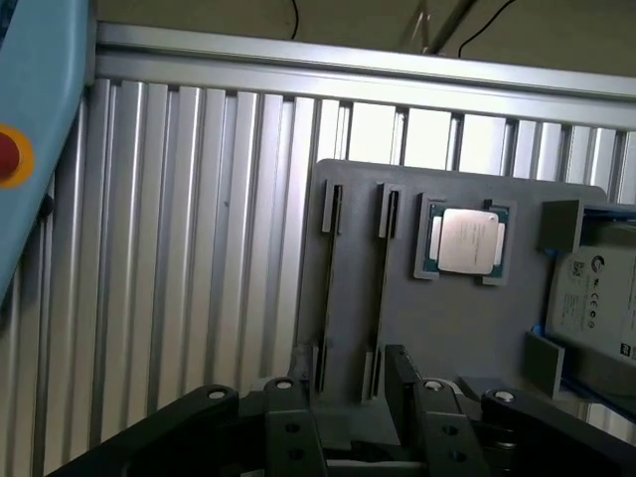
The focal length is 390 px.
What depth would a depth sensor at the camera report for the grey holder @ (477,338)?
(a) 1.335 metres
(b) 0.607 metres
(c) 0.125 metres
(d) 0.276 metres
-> d
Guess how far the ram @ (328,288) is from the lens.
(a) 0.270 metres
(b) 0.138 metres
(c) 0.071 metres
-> a
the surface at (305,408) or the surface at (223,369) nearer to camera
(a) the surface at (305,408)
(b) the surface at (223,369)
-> a
